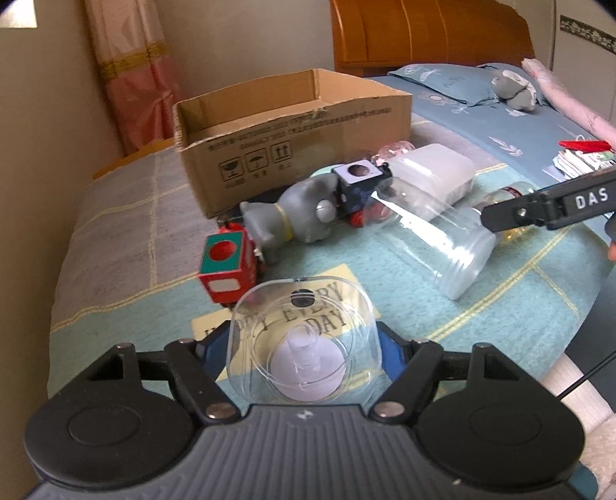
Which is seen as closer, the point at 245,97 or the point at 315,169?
the point at 315,169

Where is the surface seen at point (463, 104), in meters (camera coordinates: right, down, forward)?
(0.559, -0.544, 0.794)

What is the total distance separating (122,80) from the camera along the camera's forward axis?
0.59 meters

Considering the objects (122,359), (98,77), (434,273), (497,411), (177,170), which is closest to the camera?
(497,411)

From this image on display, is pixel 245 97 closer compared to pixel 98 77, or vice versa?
pixel 245 97

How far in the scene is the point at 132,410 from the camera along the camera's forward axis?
5.2cm

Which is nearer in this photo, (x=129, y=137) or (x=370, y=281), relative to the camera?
(x=370, y=281)

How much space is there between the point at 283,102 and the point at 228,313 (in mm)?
397

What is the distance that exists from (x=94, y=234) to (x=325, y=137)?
277mm

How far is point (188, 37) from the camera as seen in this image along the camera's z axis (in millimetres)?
812

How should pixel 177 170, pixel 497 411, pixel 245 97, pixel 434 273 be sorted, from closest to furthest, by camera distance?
pixel 497 411 → pixel 434 273 → pixel 177 170 → pixel 245 97

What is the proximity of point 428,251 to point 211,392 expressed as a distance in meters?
0.16

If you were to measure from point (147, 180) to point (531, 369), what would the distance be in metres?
0.45

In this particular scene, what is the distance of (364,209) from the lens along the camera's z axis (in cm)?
21.7

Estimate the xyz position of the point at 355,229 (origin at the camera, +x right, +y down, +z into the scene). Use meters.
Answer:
(0.043, -0.025, 0.238)

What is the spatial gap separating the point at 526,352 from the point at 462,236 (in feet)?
0.31

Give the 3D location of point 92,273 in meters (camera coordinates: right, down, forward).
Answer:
(-0.208, 0.015, 0.225)

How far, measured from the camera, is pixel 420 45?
999 millimetres

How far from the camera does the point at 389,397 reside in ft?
0.21

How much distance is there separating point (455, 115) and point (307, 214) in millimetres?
808

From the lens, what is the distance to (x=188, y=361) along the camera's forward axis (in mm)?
83

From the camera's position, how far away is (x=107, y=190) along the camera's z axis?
0.34 m

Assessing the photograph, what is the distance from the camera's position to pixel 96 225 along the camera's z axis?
27.9 centimetres
